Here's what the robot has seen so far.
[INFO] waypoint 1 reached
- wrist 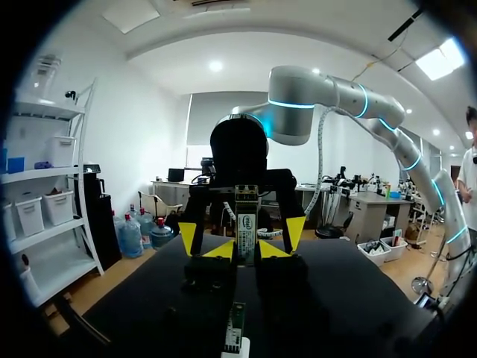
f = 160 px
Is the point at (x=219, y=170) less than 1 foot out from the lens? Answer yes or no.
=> yes
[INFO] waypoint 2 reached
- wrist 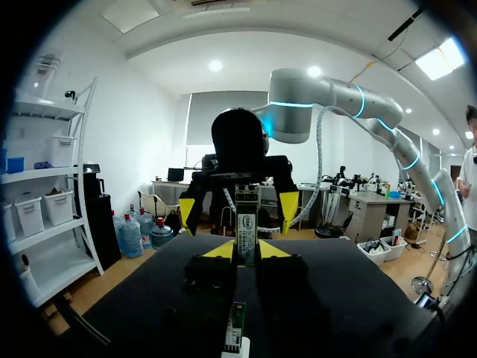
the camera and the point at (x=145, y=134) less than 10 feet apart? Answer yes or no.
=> yes
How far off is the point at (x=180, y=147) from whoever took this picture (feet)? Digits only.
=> 9.8
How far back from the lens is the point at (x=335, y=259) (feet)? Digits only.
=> 1.3
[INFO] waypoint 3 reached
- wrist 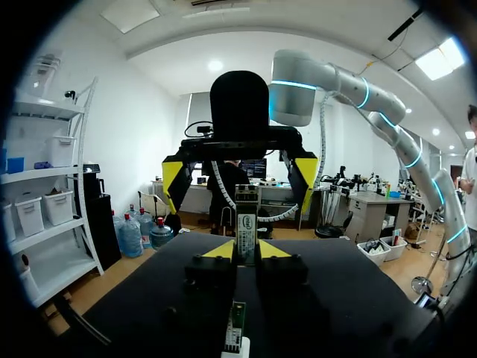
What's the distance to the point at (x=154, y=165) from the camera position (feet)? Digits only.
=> 8.0
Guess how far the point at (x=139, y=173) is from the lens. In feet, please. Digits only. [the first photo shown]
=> 6.8
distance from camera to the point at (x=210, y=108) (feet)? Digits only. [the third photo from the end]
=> 9.4
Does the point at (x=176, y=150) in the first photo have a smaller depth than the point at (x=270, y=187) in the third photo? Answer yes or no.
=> no
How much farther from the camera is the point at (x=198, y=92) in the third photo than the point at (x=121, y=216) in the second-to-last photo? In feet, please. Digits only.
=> 3.8
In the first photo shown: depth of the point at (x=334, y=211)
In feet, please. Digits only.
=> 6.8
